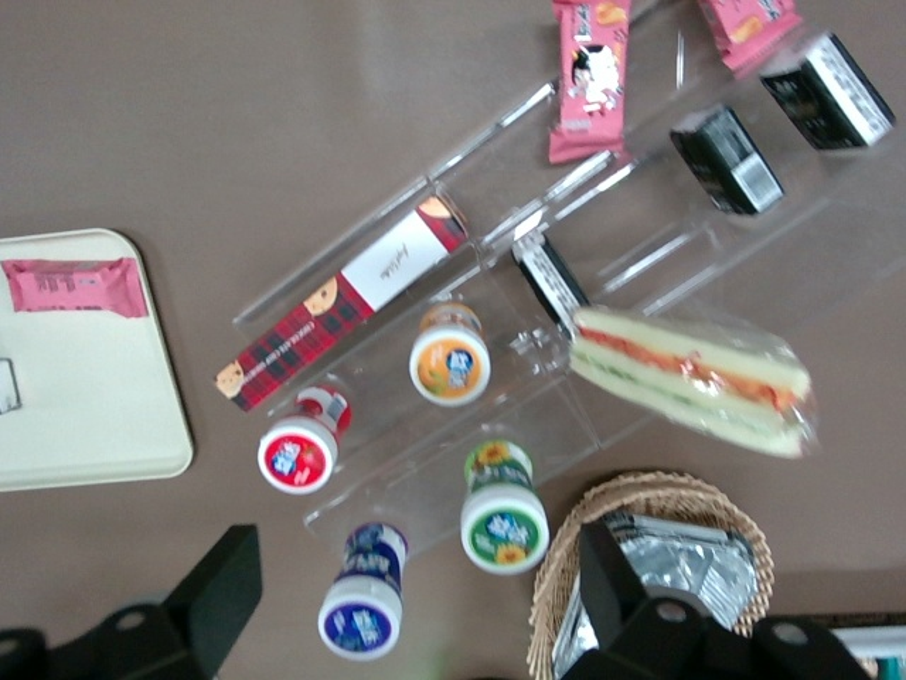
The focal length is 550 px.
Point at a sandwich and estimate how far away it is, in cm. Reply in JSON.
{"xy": [738, 388], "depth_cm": 30.2}
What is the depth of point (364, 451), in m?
0.57
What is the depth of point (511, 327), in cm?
52.4
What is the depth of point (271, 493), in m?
0.60
